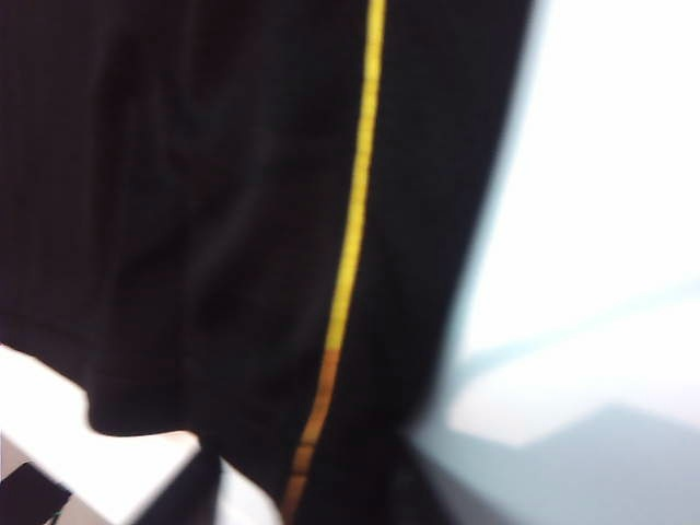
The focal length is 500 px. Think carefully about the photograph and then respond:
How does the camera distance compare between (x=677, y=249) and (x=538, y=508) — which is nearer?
(x=677, y=249)

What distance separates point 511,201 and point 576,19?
30 millimetres

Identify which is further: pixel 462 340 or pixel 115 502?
pixel 115 502

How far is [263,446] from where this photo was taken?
0.128 metres

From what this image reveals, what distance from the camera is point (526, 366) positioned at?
3.59 inches

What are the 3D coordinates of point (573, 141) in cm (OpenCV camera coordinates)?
(3.5, -1.9, 8.0)

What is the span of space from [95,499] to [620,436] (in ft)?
0.678

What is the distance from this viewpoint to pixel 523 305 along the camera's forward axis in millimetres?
89

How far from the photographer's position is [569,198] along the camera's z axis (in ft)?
0.268

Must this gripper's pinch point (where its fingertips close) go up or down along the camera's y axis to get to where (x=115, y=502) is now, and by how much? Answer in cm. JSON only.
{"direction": "down", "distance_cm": 5.9}

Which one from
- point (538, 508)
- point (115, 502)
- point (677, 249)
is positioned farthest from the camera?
point (115, 502)

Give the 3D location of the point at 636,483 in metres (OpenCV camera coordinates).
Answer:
(0.049, 0.039, 0.087)

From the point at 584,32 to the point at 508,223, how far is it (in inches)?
1.26

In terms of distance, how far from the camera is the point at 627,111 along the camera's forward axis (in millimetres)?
78

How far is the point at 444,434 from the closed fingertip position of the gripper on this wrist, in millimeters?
28

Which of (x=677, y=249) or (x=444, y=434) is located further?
(x=444, y=434)

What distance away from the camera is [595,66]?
0.078 metres

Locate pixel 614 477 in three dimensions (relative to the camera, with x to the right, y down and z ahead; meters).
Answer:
(0.046, 0.039, 0.089)

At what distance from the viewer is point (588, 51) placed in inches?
3.08

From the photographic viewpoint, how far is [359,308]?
0.106 meters

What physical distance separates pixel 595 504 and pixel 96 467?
189 millimetres

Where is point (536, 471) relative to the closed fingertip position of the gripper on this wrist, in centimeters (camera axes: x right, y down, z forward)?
(4.4, 0.4, 0.2)

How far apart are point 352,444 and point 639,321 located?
6.4 cm

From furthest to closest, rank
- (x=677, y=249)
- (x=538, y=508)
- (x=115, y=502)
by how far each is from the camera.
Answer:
1. (x=115, y=502)
2. (x=538, y=508)
3. (x=677, y=249)

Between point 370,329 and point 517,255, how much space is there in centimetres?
3.5

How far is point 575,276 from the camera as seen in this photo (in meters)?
0.084
